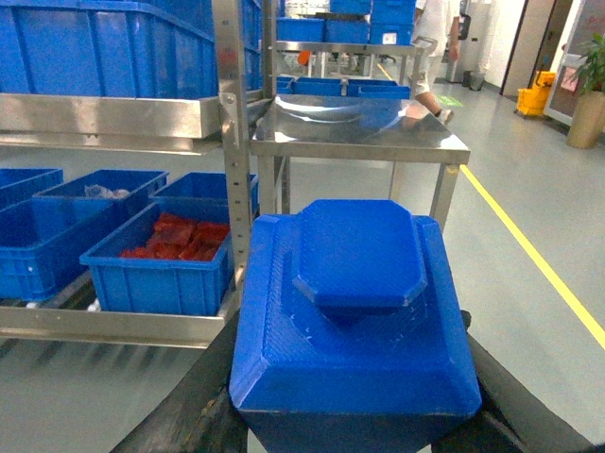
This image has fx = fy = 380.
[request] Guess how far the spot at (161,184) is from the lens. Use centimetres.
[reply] 173.1 centimetres
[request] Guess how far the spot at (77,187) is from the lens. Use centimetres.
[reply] 157.4 centimetres
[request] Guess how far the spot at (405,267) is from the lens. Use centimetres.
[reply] 6.3 centimetres
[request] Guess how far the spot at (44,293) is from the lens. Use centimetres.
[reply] 104.8 centimetres
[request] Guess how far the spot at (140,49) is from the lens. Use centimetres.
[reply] 67.8 centimetres
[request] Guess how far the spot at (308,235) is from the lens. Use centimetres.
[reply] 6.8 centimetres
